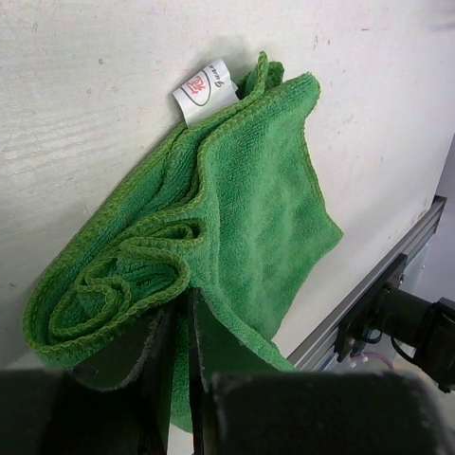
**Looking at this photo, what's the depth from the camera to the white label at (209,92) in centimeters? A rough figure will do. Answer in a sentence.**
The white label at (209,92) sits about 15 cm away.

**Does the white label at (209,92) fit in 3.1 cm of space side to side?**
yes

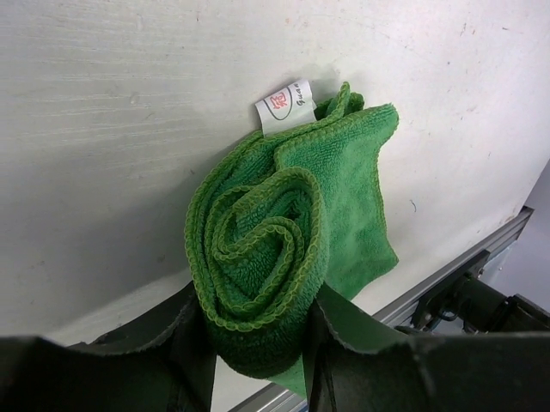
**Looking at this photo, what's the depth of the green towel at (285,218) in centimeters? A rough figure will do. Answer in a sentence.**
The green towel at (285,218) sits about 11 cm away.

